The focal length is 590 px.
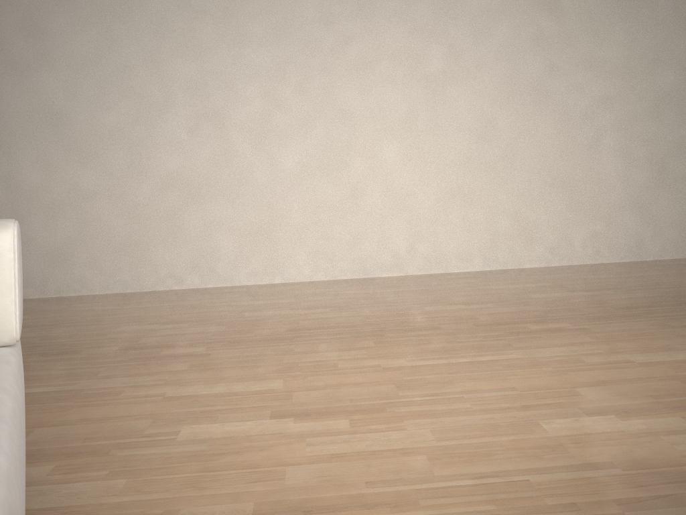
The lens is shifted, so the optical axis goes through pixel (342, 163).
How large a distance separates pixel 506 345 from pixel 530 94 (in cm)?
248

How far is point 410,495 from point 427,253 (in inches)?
119

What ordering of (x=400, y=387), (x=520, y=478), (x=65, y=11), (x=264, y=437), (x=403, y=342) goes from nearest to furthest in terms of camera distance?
(x=520, y=478) → (x=264, y=437) → (x=400, y=387) → (x=403, y=342) → (x=65, y=11)

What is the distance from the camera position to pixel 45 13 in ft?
13.4

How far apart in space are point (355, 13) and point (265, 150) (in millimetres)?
1166

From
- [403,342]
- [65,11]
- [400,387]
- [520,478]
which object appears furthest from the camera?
[65,11]

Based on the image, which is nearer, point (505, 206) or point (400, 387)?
point (400, 387)

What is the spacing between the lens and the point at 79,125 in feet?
13.3

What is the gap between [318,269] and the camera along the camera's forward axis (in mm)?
4078

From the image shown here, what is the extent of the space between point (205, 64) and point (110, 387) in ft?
8.62

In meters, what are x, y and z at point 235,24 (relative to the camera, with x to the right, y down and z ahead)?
(-0.76, -0.98, 4.14)

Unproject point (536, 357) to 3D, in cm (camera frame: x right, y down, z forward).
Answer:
(66, 66, 200)

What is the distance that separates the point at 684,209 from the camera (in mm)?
4248

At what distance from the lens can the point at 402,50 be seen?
165 inches

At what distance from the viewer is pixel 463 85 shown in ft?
13.8

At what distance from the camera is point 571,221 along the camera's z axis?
4195mm

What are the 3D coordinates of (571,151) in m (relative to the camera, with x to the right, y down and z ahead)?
(1.65, -0.08, 4.22)

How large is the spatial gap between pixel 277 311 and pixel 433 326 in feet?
2.95

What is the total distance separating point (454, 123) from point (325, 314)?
1.86 metres

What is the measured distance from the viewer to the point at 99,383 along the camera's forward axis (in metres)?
1.98

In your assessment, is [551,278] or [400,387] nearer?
[400,387]

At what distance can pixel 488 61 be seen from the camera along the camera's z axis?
4.23 m
